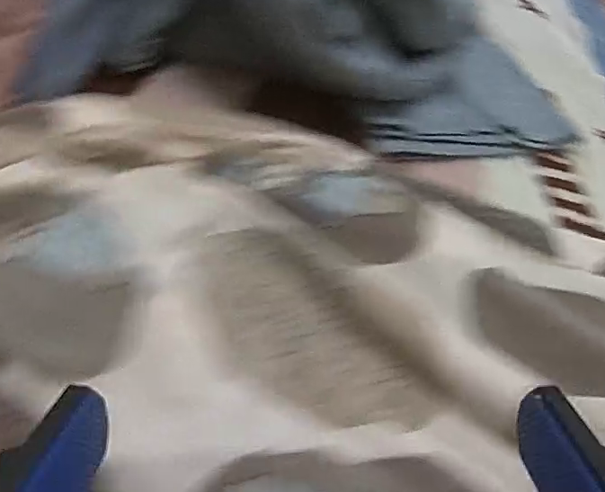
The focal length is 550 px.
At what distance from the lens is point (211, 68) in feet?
1.063

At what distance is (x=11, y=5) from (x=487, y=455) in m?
0.274

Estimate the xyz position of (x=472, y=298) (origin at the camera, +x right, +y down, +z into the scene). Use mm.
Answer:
(72, 22, 225)

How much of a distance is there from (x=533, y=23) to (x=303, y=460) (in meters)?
0.517

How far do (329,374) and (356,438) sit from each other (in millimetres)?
25

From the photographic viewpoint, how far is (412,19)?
29.0 cm

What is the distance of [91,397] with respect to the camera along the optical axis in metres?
0.104

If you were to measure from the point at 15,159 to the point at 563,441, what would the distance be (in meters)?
0.198

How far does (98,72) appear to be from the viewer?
0.294m

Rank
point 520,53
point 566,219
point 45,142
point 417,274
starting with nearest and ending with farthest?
1. point 45,142
2. point 417,274
3. point 566,219
4. point 520,53

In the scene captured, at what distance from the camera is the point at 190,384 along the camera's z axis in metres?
0.167

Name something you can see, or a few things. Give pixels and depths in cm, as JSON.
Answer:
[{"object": "spotted pants", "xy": [318, 279], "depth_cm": 21.1}]

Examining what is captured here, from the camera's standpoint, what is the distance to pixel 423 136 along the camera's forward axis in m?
0.316

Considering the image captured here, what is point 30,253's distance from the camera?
17.7 centimetres

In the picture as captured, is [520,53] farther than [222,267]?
Yes

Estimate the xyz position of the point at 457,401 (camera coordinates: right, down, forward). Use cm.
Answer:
(5.8, 5.9, 19.6)

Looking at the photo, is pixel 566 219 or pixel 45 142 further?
pixel 566 219

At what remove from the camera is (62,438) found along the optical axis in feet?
0.290
